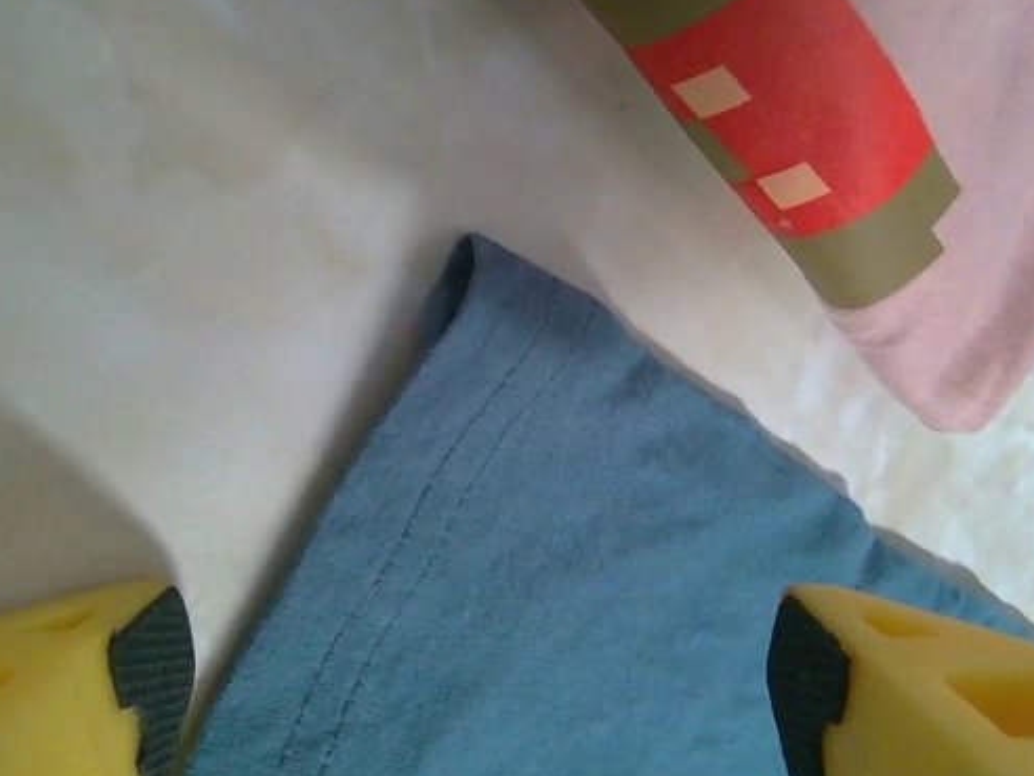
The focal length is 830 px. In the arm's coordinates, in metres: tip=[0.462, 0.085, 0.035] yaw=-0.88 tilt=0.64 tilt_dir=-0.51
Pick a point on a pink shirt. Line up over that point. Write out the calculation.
Pink shirt: pixel (1032, 125)
Where the gripper would land: (401, 555)
Gap right in the image ≈ 0.094 m
Gap up in the image ≈ 0.054 m
Image right, in the arm's axes = (cos(yaw), sin(yaw)) = (cos(-0.88), sin(-0.88)) = (0.637, -0.771)
Image up, in the arm's axes = (-sin(yaw), cos(yaw)) = (0.771, 0.637)
Move = gap right × image right + gap up × image up = 0.094 × (0.637, -0.771) + 0.054 × (0.771, 0.637) = (0.102, -0.038) m
Target = tip + move = (0.462, 0.085) + (0.102, -0.038) = (0.564, 0.047) m
Distance to move = √(0.102² + (-0.038)²) = 0.109 m
Already lined up (within 0.02 m)? 0.109 ≥ 0.02, so no
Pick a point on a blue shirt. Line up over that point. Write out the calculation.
Blue shirt: pixel (549, 522)
Where the gripper would land: (401, 555)
Gap right in the image ≈ 0.024 m
Gap up in the image ≈ -0.002 m
Image right, in the arm's axes = (cos(yaw), sin(yaw)) = (cos(-0.88), sin(-0.88)) = (0.637, -0.771)
Image up, in the arm's axes = (-sin(yaw), cos(yaw)) = (0.771, 0.637)
Move = gap right × image right + gap up × image up = 0.024 × (0.637, -0.771) + (-0.002) × (0.771, 0.637) = (0.014, -0.020) m
Target = tip + move = (0.462, 0.085) + (0.014, -0.020) = (0.476, 0.065) m
Distance to move = √(0.014² + (-0.020)²) = 0.024 m
Already lined up (within 0.02 m)? 0.024 ≥ 0.02, so no
